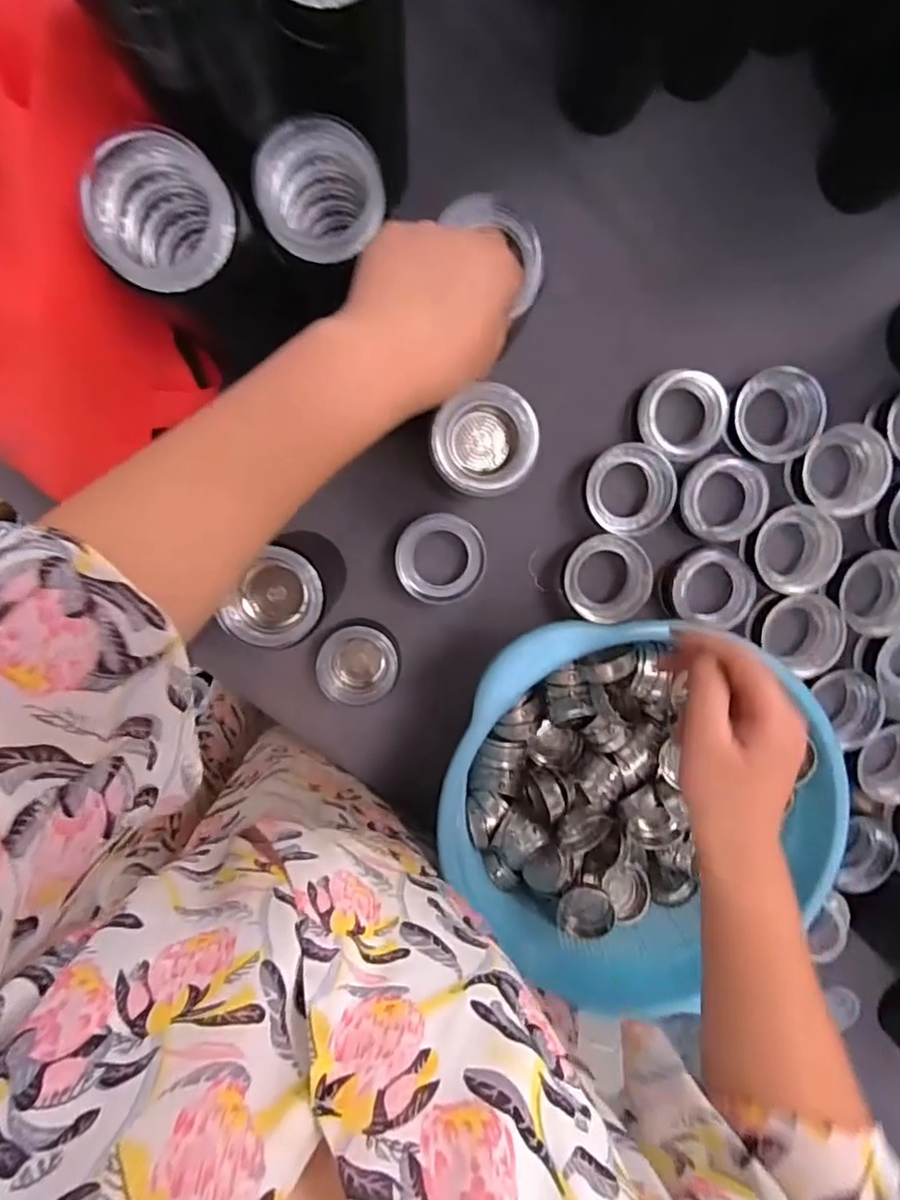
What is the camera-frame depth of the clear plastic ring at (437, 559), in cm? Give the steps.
Edge pixels: (393, 558), (486, 558)
Physical size across the view ≈ 7.3 cm
Apparent size = 486 - 393 = 93 px
Focal length ≈ 620 px
Distance = focal length · physical size / apparent size = 620 · 7.3 / 93 = 48.7 cm
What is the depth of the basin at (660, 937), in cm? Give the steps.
Edge pixels: (435, 820), (848, 818)
Physical size across the view ≈ 31.0 cm
Apparent size = √((848 - 435)² + (820 - 818)²) = 413 px
Distance = focal length · physical size / apparent size = 620 · 31.0 / 413 = 46.5 cm
